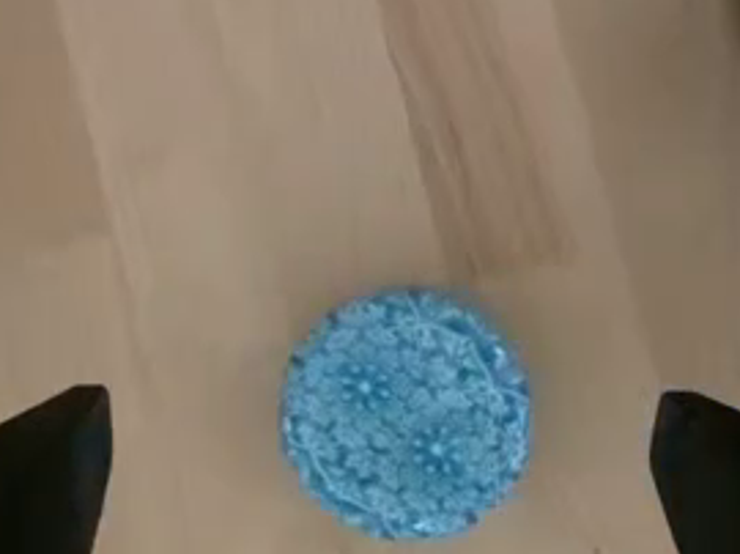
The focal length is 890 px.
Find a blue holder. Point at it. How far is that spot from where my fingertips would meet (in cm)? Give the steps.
Where the fingertips would meet: pixel (377, 428), depth ≈ 11.0 cm
Blue holder: pixel (409, 410), depth ≈ 21.6 cm
Forward = object depth - fingertip depth = 21.6 - 11.0 = 10.6 cm
Right of the fingertips ≈ 1.8 cm
Down from the fingertips ≈ 1.4 cm
Total distance = √(forward² + right² + down²) = √(10.6² + 1.8² + 1.4²) = 10.8 cm
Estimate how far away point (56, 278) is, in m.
0.276
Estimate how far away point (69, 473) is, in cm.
9.3
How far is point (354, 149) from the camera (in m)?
0.257
